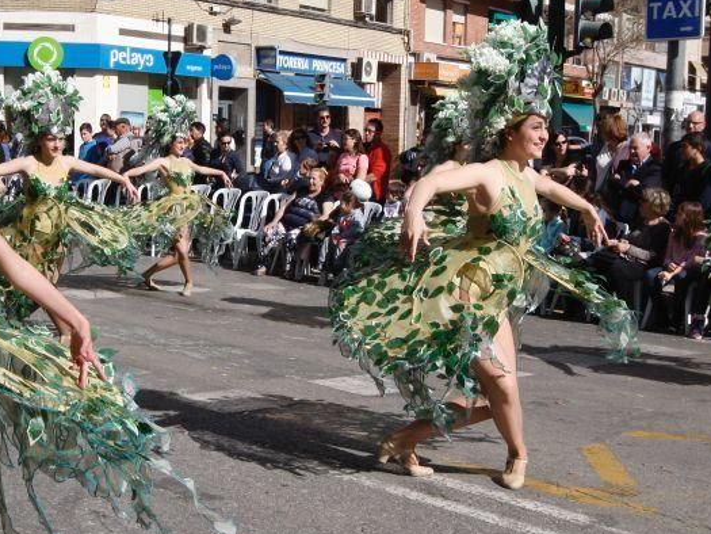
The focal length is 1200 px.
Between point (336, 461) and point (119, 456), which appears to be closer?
point (119, 456)

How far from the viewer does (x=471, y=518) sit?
5.30 metres

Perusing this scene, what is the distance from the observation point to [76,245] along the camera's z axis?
29.9 ft

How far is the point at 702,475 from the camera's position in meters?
6.33

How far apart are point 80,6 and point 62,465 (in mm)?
27538

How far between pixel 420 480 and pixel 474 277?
1.09 m

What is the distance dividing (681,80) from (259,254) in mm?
5705

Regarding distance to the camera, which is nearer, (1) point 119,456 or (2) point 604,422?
(1) point 119,456

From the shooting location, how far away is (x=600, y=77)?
39.9m

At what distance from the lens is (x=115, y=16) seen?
98.2 ft

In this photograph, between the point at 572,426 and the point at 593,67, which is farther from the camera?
the point at 593,67

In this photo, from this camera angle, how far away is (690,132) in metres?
12.7

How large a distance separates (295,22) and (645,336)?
84.3 feet

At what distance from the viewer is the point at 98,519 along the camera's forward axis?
16.6ft

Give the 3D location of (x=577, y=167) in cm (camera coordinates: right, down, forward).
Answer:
(247, -111, 1364)

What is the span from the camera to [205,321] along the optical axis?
438 inches

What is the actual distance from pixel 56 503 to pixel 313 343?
5038 mm

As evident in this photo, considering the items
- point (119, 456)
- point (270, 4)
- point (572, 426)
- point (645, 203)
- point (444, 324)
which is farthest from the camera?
point (270, 4)

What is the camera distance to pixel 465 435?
6.98 meters

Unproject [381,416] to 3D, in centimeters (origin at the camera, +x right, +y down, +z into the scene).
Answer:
(16, 91, 737)

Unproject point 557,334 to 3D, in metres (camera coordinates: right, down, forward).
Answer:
(1.90, 0.63, 11.50)

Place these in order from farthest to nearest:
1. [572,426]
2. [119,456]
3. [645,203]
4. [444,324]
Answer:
[645,203] → [572,426] → [444,324] → [119,456]

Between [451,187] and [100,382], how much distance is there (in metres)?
2.37
